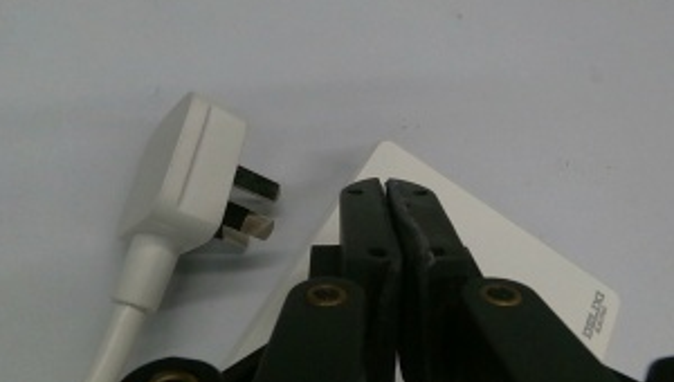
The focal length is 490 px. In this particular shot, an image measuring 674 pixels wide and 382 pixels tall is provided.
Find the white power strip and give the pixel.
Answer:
(535, 286)

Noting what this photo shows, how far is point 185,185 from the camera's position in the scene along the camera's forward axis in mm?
113

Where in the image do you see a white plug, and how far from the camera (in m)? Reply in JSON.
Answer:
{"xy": [194, 178], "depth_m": 0.115}

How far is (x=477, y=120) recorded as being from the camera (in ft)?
0.60

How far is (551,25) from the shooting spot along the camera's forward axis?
21.1 cm

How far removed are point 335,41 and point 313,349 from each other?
5.57 inches

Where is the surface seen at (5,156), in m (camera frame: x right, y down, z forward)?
(-0.093, -0.010, 0.140)

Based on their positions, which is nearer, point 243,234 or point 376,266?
point 376,266

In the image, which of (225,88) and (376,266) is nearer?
(376,266)

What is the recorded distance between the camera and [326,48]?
0.590 feet

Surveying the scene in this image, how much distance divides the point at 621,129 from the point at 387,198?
0.14 metres

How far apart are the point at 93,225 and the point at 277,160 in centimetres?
5.7

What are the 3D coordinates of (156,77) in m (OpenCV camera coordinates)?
(-0.058, -0.036, 0.160)

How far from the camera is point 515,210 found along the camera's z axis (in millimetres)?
169

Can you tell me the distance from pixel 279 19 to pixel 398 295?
131mm

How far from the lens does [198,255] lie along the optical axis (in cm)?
14.1

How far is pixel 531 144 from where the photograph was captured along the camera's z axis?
0.18 meters

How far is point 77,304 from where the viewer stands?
128 mm

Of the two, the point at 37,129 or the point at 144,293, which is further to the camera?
the point at 37,129
